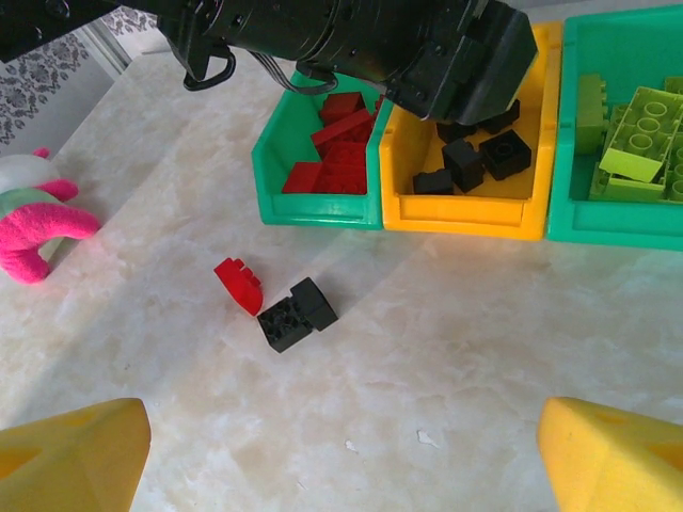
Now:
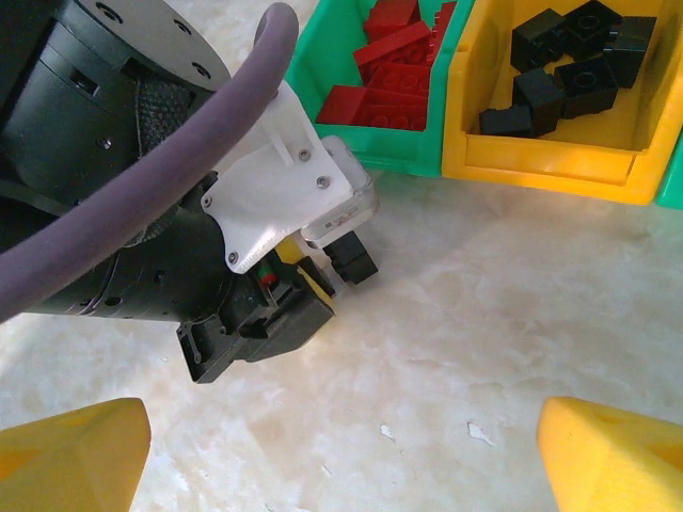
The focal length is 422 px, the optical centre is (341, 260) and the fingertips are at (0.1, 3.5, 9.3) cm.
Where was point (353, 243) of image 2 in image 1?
[315, 288]
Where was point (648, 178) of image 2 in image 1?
[536, 219]
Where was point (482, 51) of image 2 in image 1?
[408, 131]
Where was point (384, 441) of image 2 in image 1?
[349, 454]
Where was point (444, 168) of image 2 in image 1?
[385, 222]
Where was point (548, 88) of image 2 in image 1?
[468, 152]
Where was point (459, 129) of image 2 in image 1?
[392, 191]
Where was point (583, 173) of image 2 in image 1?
[490, 219]
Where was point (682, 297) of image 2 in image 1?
[578, 310]
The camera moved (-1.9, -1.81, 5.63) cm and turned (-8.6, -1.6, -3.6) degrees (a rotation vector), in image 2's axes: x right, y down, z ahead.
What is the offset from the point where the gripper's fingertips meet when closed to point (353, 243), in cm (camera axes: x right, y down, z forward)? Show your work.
Match in image 1: (315, 288)
Lens distortion: small
With the camera's turn undone = (315, 288) rotated by (8.6, 1.6, 3.6) degrees = (327, 223)
Shift in x = 327 − 353 = -26 px
Pixels from centre = 327 − 341 = -14 px
Depth = (focal length × move right − pixels from centre × move ahead) ÷ shift = (422 × (-1.9) − (-14) × 5.63) ÷ (-26) = (-801.8 − (-78.82)) ÷ (-26) = -722.98 ÷ (-26) = 27.8 cm
Right of the camera = (x − centre x) × depth ÷ focal length = (353 − 341) × 27.8 ÷ 422 = 0.8 cm
Down from the camera = (y − centre y) × depth ÷ focal length = (243 − 260) × 27.8 ÷ 422 = -1.1 cm
Offset = (right, down, depth) − fingertips = (0.8, -1.1, 27.8) − (0.1, 3.5, 9.3) = (0.7, -4.6, 18.5) cm
Between the fingers? no
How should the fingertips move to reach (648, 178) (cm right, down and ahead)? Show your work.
Match in image 1: (536, 219)
Lens distortion: small
With the camera's turn undone = (536, 219) rotated by (8.6, 1.6, 3.6) degrees = (560, 166)
Shift in x = 560 − 648 = -88 px
Pixels from centre = 560 − 341 = 219 px
Depth = (focal length × move right − pixels from centre × move ahead) ÷ shift = (422 × (-1.9) − 219 × 5.63) ÷ (-88) = (-801.8 − 1232.97) ÷ (-88) = -2034.77 ÷ (-88) = 23.1 cm
Right of the camera ≈ 17.1 cm
Down from the camera ≈ -4.6 cm
Offset = (right, down, depth) − fingertips = (17.1, -4.6, 23.1) − (0.1, 3.5, 9.3) = (17.0, -8.1, 13.8) cm
Between the fingers? no
